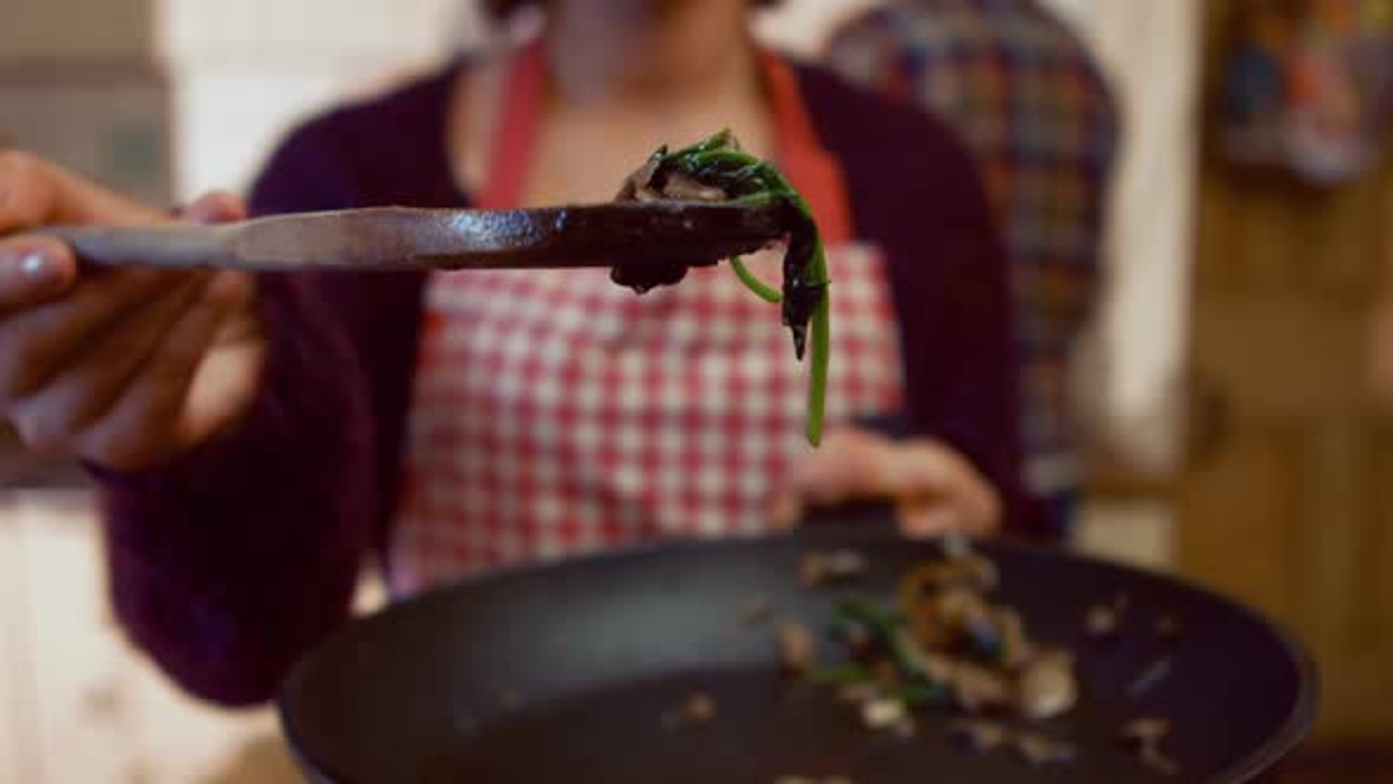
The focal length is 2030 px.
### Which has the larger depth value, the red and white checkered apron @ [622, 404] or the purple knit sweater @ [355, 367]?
I think the red and white checkered apron.

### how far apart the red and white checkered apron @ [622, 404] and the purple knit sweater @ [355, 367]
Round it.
Approximately 25cm.

